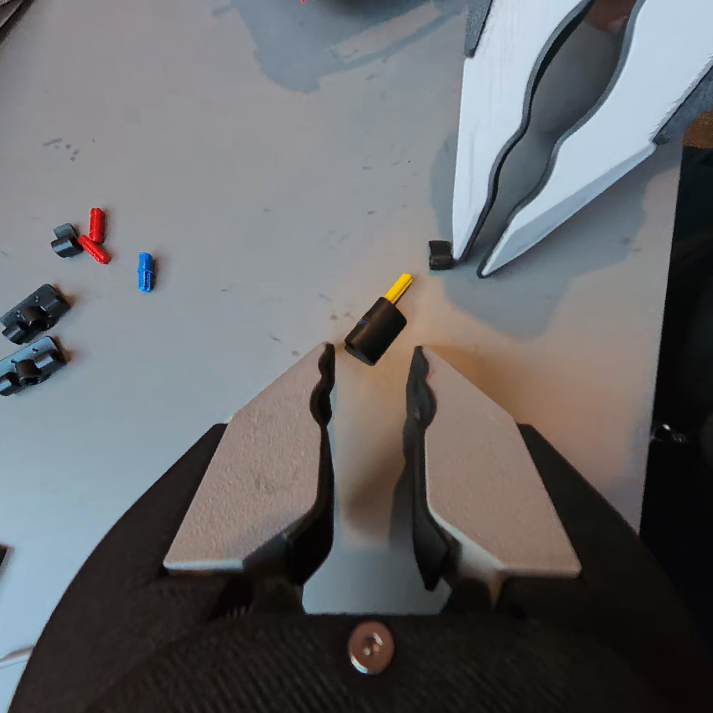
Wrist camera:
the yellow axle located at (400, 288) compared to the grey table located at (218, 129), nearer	The yellow axle.
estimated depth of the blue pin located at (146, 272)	16.5 centimeters.
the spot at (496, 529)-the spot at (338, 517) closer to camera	The spot at (496, 529).
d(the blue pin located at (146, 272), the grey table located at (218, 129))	7.8 centimeters.
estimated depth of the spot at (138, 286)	16.9 centimeters.
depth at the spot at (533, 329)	15.5 centimeters.
